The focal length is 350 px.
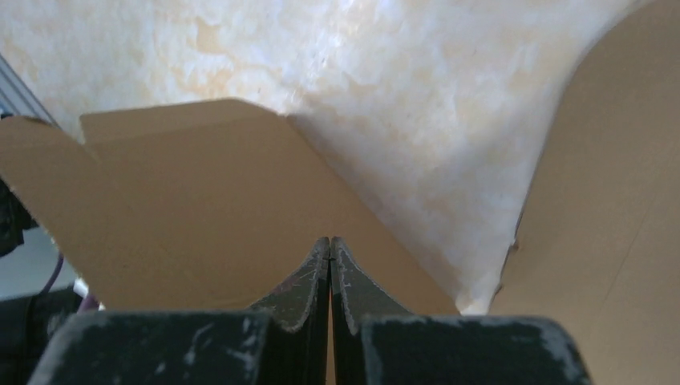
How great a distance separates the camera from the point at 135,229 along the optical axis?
131mm

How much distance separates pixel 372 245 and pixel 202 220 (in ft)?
0.400

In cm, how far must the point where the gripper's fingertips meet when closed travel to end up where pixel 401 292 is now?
9.6

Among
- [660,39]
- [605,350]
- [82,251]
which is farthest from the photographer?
[605,350]

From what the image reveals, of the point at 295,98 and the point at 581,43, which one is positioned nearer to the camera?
the point at 581,43

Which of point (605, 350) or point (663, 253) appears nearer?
point (663, 253)

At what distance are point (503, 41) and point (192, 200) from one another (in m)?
0.195

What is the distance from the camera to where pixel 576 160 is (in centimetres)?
20.3

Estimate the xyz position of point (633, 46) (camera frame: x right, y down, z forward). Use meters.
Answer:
(0.152, -0.077, 0.178)

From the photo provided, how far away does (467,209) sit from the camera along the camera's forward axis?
9.45 inches

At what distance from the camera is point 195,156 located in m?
0.176

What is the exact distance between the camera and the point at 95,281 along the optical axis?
112mm

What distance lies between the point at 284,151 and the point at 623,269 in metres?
0.224

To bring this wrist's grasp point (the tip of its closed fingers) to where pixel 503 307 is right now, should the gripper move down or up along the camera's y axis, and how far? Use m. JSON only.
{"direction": "down", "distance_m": 0.060}

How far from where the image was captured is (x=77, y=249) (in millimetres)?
113

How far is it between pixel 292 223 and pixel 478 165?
0.424ft

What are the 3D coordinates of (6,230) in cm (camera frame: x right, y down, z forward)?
(-35.1, 3.8, 36.0)

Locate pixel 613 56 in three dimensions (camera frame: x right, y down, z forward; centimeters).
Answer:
(14.6, -7.4, 18.3)

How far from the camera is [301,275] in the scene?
99mm

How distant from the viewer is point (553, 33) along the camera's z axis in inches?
7.62

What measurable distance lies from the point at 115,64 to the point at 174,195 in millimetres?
300

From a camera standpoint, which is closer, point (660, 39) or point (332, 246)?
point (332, 246)

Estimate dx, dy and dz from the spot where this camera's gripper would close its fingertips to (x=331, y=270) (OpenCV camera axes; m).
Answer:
(0.001, 0.004, -0.039)

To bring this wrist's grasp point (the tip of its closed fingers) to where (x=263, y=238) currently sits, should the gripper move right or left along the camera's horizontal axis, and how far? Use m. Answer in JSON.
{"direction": "left", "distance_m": 0.034}

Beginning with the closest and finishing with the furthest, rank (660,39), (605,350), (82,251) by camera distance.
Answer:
1. (82,251)
2. (660,39)
3. (605,350)

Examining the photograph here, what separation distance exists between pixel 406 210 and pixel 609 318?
0.145 m

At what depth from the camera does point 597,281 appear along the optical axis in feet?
0.704
